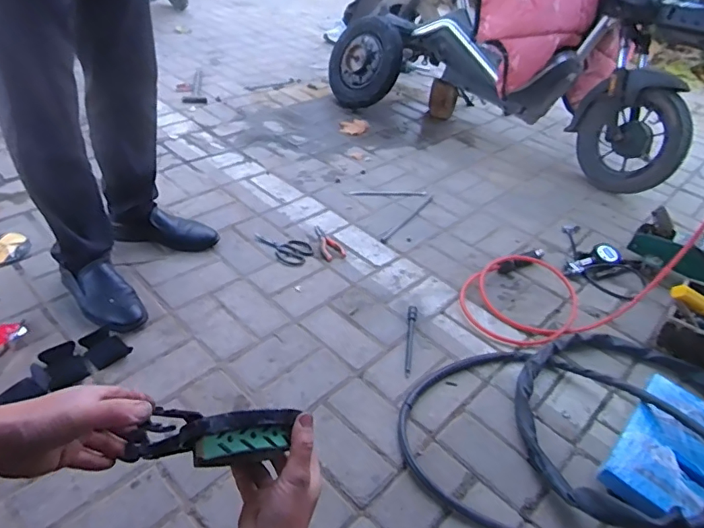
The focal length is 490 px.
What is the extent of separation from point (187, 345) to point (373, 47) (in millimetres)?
1414

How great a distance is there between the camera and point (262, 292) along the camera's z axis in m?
1.158

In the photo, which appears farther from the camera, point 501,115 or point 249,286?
point 501,115

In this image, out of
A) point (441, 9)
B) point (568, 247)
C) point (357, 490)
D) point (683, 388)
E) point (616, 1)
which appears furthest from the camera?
point (441, 9)

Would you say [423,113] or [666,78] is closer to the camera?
[666,78]

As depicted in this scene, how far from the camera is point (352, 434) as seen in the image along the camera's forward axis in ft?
2.938

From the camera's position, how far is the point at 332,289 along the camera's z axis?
1193mm

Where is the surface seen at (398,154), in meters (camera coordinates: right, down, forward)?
(0.167, -0.394, 1.765)

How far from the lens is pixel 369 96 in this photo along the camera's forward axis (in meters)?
1.948

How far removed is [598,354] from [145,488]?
3.089 feet

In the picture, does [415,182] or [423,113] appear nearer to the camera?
[415,182]

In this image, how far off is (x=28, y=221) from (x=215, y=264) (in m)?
0.538

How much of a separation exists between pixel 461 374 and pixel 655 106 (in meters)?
1.142

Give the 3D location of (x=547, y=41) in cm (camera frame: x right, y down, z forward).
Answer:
(61.1, -69.7, 154.6)

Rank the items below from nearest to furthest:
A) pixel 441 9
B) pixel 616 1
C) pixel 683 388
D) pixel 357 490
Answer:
pixel 357 490 < pixel 683 388 < pixel 616 1 < pixel 441 9

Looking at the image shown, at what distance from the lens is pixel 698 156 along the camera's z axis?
1.954 m

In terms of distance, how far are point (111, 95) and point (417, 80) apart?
1506 millimetres

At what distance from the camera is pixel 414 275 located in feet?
4.130

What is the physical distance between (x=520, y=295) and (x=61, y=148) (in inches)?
41.71

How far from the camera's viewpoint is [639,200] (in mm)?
1617

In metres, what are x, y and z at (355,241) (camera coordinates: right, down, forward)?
(0.008, -0.063, 1.338)

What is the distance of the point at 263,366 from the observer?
0.992 m

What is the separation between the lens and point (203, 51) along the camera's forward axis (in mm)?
2336
